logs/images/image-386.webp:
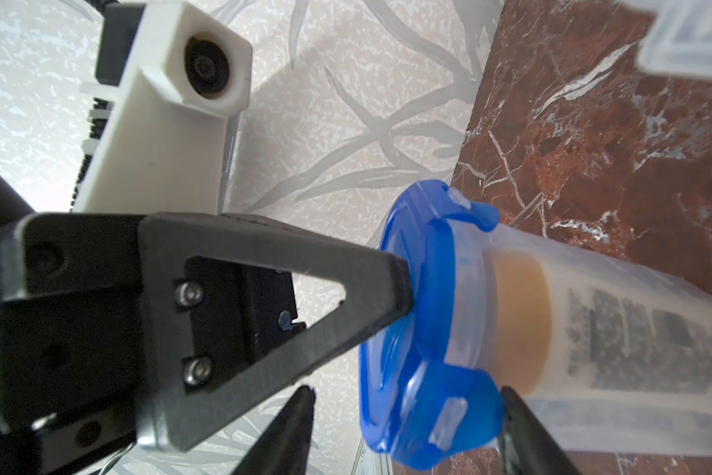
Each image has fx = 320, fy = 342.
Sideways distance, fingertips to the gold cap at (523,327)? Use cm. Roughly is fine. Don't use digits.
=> three centimetres to the right
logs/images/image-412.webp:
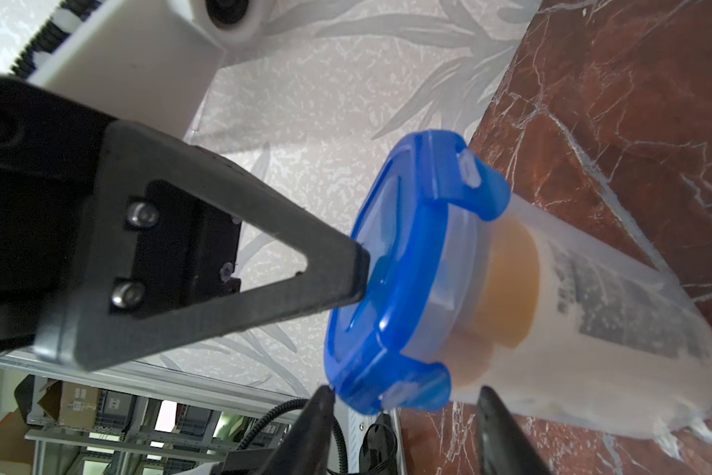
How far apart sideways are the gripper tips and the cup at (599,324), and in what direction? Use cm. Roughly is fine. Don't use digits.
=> six centimetres to the right
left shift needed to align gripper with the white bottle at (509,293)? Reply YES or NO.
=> NO
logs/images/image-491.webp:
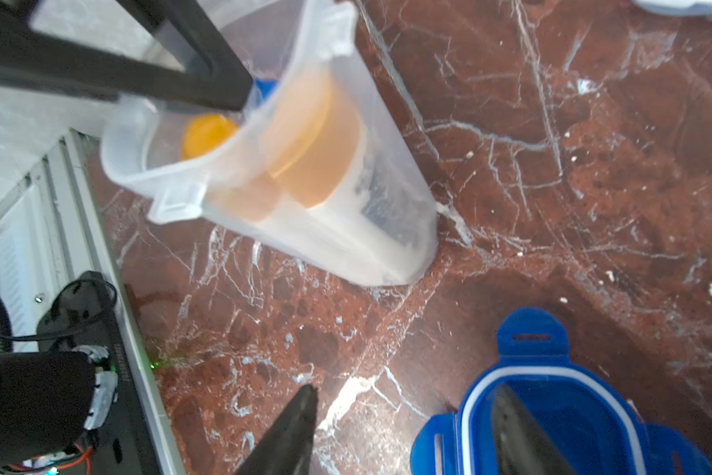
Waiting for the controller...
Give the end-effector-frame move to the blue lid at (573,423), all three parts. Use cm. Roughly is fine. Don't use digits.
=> eight centimetres to the right, six centimetres down, three centimetres forward
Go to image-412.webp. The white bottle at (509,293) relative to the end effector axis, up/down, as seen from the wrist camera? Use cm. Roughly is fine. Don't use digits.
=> three centimetres up
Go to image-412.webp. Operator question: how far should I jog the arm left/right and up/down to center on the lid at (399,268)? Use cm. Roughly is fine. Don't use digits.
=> zero centimetres to the left, four centimetres up
